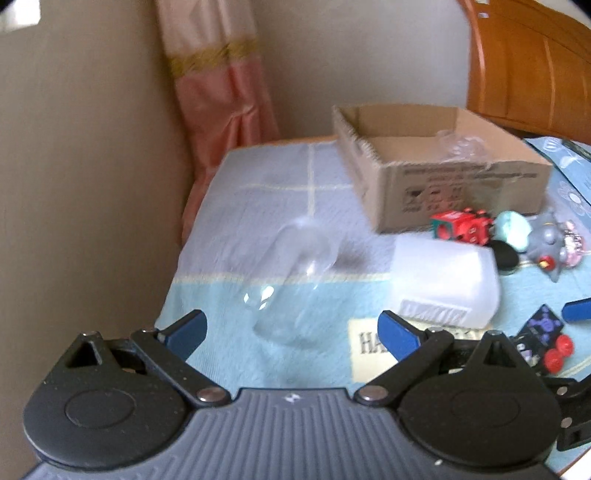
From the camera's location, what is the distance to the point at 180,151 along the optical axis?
64.6 cm

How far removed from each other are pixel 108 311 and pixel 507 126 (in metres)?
1.183

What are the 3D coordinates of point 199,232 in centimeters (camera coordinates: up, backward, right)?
(1.7, -29.1, -10.2)

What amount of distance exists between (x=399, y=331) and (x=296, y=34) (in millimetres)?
945

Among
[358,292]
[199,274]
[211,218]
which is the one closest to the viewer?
[358,292]

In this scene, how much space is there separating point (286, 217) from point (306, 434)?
0.263m

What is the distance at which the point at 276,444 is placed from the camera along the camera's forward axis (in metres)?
0.043

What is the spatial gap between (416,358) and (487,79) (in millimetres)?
939

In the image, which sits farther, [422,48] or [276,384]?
[422,48]

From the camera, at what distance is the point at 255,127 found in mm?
650

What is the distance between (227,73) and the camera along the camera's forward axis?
1.727 ft

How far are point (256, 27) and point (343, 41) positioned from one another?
29.0 cm

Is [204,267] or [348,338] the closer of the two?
[348,338]

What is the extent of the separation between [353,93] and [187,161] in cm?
60.3

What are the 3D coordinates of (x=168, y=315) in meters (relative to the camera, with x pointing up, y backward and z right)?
(-0.059, -0.219, -0.109)

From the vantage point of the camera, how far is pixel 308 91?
843 mm

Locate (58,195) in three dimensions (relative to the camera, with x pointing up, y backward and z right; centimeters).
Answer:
(7.5, -28.2, -33.5)

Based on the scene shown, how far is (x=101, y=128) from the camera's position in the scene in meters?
0.359

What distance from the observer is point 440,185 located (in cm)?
22.8

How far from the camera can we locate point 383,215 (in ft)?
0.817

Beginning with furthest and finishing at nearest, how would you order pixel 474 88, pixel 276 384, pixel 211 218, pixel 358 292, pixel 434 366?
pixel 474 88 → pixel 211 218 → pixel 358 292 → pixel 276 384 → pixel 434 366

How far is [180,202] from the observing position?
66.4 centimetres

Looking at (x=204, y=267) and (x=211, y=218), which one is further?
(x=211, y=218)
